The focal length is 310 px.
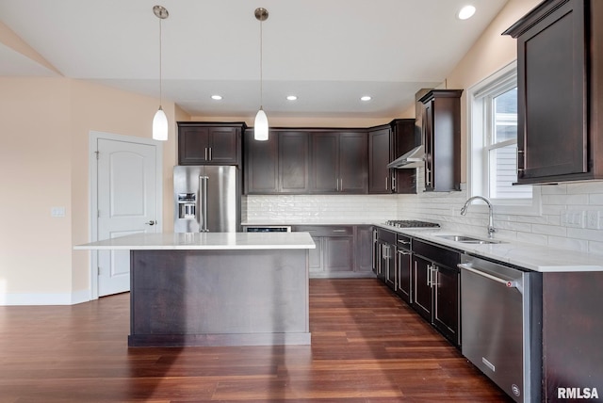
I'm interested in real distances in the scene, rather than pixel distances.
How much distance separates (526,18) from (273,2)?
2.01 m

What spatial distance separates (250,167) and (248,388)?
11.7 feet

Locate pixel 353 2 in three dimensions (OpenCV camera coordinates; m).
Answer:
(0.48, -1.84, 2.87)

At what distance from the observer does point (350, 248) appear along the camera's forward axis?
484 cm

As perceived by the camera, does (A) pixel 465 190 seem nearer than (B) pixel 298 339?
No

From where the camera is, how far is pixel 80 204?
3.83m

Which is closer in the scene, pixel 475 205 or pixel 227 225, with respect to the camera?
pixel 475 205

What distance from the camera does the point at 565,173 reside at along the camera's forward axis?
179cm

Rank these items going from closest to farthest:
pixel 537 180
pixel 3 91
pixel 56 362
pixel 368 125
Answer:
pixel 537 180, pixel 56 362, pixel 3 91, pixel 368 125

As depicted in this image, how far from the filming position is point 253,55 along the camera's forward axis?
11.3 feet

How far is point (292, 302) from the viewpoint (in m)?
2.68

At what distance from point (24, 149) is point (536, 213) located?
5.34 metres

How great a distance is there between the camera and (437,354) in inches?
97.4

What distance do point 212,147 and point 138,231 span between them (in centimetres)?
160

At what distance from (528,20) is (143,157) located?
4.37 m

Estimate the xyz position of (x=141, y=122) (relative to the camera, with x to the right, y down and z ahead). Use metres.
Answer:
(-2.21, -1.09, 4.31)

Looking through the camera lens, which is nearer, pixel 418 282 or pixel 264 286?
pixel 264 286

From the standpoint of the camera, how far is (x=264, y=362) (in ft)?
7.72

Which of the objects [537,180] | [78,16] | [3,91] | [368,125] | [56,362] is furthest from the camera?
[368,125]

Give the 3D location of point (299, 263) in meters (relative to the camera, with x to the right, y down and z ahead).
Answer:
(-0.02, 0.53, 2.69)

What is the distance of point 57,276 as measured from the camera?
3.73 metres

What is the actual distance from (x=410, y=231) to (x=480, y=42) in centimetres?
208

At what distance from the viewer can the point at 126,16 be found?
9.75ft
